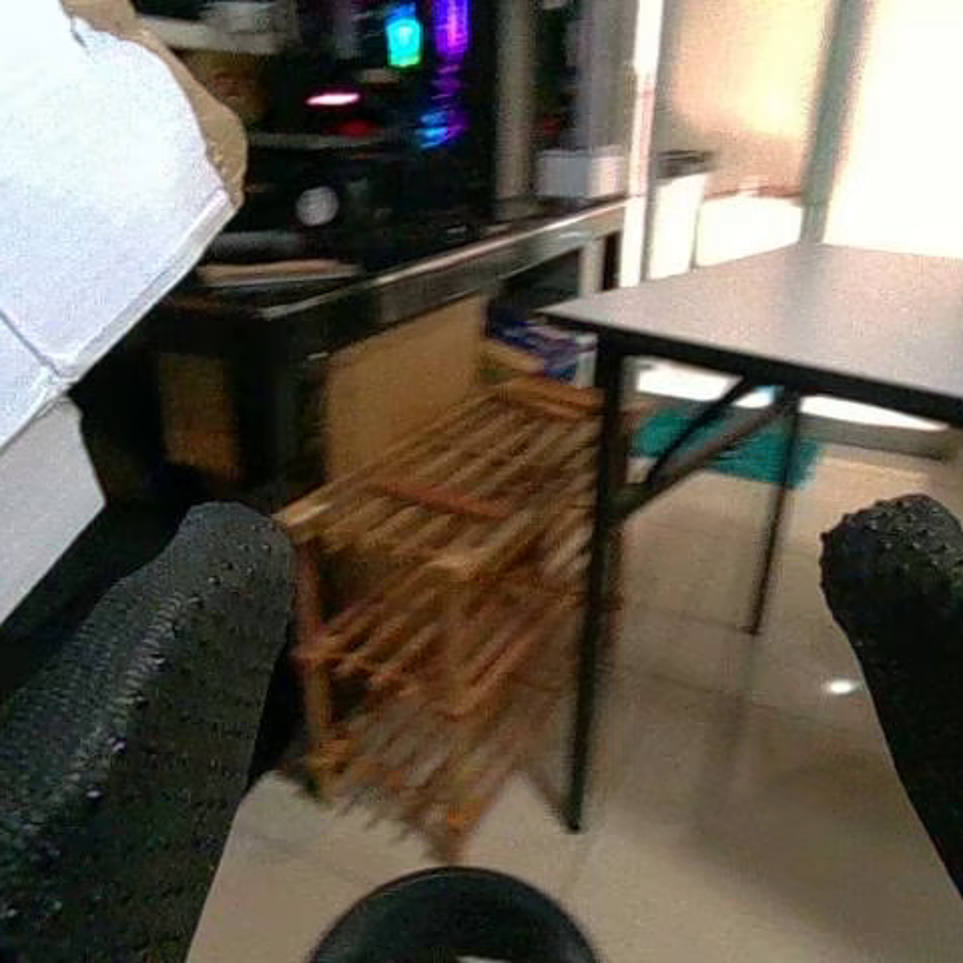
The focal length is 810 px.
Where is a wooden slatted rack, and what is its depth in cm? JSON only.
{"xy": [452, 600], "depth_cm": 81.5}
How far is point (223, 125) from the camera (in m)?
0.237
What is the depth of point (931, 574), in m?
0.083
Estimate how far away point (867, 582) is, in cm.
9.4
